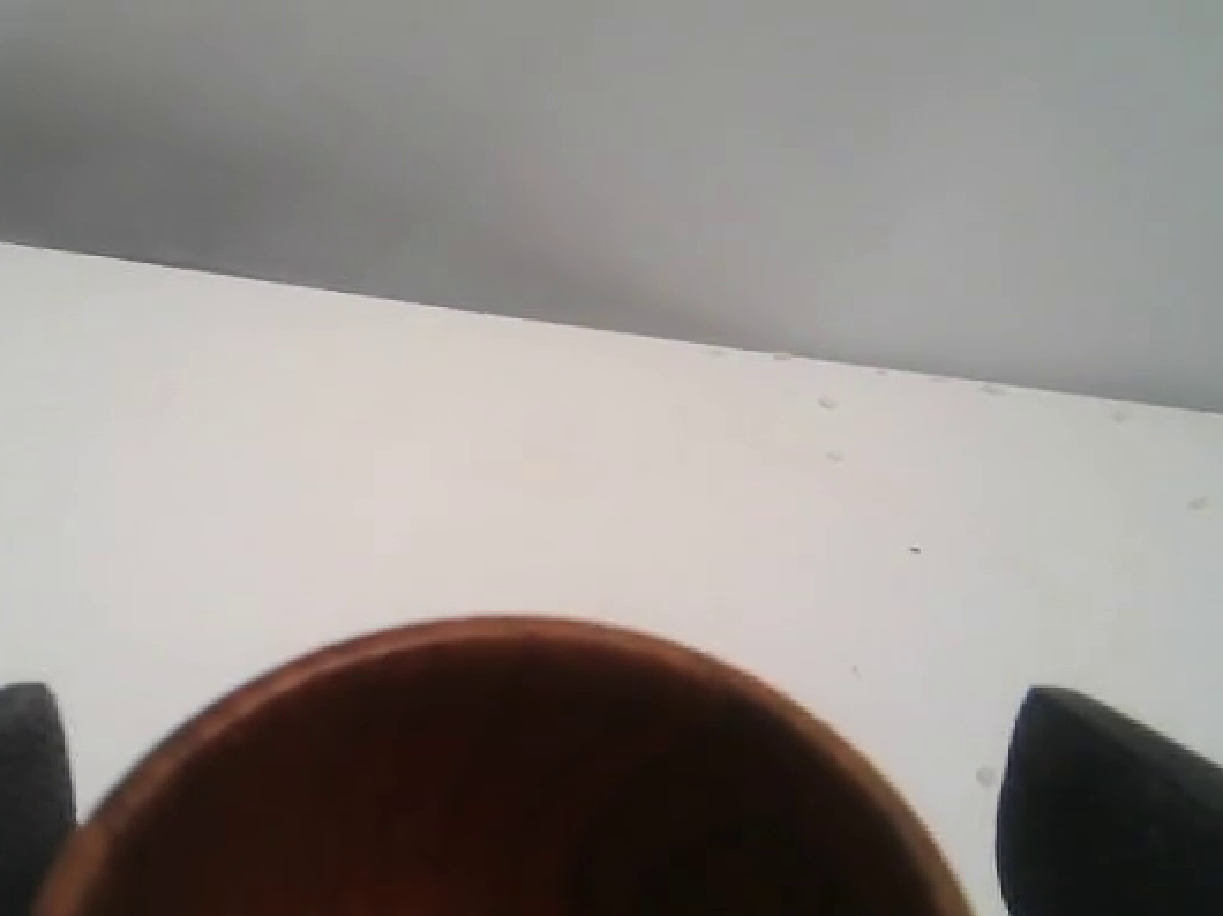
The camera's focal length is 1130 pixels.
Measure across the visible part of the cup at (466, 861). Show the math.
Real span ≈ 6.3 cm
Edge pixels: (61, 861), (944, 861)
Span in pixels = 944 - 61 = 883 px
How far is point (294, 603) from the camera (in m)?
0.227
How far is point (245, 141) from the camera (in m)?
0.375
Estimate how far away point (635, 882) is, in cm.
11.3
